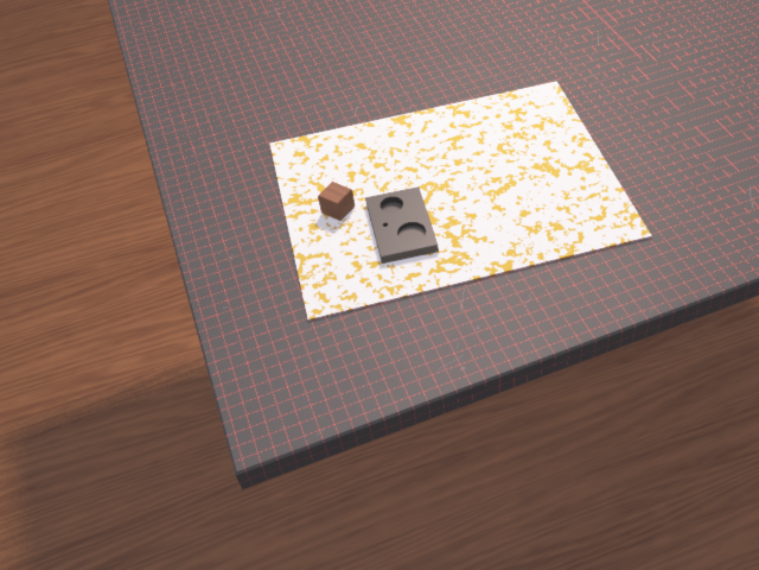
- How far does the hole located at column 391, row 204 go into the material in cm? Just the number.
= 0.8
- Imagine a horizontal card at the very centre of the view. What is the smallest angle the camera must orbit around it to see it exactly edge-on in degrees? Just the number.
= 49
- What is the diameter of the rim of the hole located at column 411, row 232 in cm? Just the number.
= 2.8
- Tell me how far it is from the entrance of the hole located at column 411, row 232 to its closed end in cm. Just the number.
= 0.6
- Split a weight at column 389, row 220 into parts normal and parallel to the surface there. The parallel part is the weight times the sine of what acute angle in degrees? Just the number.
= 3
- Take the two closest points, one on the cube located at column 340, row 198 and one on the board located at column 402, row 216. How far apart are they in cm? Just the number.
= 1.1
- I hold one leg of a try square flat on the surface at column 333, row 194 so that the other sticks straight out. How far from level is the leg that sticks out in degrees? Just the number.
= 89
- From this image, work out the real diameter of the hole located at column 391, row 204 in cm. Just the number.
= 2.3
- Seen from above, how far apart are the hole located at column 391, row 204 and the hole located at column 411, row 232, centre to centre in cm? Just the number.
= 4.4
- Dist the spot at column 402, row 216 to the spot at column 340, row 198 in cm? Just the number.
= 6.2
